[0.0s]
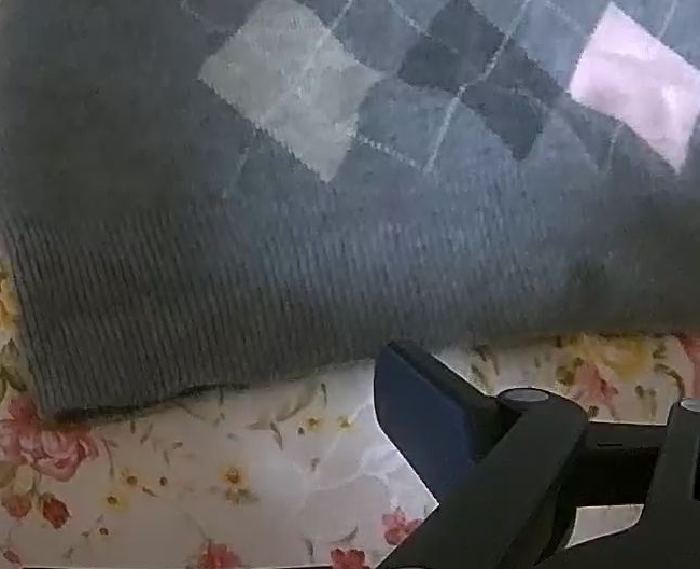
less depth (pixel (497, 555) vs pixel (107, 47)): pixel (497, 555)
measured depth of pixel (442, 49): 0.269 meters
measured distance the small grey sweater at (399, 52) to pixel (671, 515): 0.214 meters
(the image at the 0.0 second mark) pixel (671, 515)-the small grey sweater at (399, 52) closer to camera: pixel (671, 515)
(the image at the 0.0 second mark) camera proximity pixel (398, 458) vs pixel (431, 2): pixel (398, 458)
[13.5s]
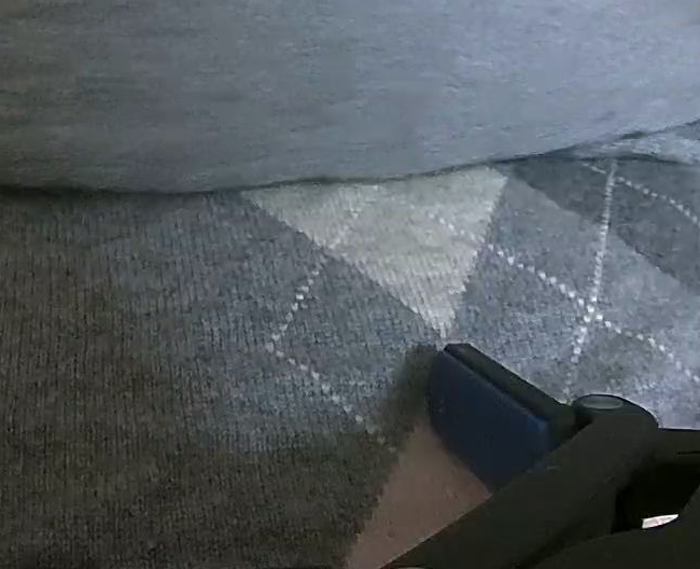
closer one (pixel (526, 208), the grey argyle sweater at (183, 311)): the grey argyle sweater at (183, 311)
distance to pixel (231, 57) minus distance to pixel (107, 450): 0.092 meters
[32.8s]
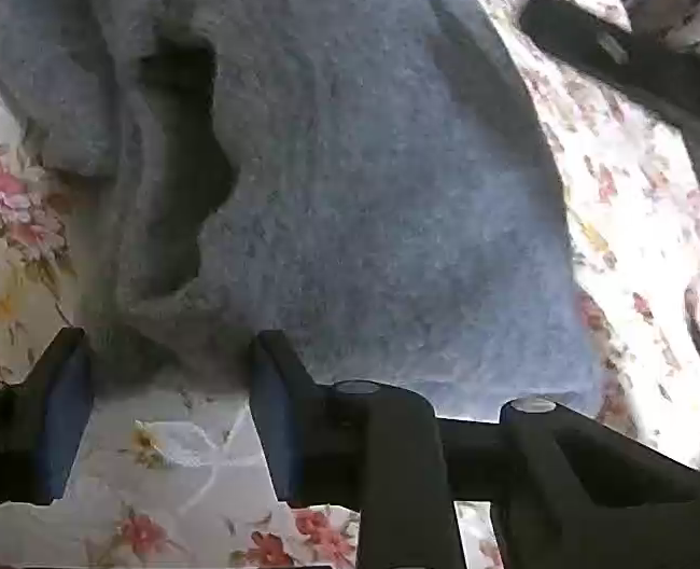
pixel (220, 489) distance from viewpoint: 0.165 meters
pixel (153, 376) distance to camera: 0.163 meters
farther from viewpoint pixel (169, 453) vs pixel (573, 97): pixel (573, 97)
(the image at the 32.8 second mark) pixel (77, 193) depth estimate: 0.179 meters
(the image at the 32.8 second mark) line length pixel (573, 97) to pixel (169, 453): 0.492 meters
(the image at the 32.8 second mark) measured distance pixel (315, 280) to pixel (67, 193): 0.066 meters
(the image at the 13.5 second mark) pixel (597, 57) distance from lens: 0.269 meters
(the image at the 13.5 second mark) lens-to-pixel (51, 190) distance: 0.162 meters
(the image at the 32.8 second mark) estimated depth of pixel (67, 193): 0.177 meters
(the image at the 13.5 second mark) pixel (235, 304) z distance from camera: 0.150 meters
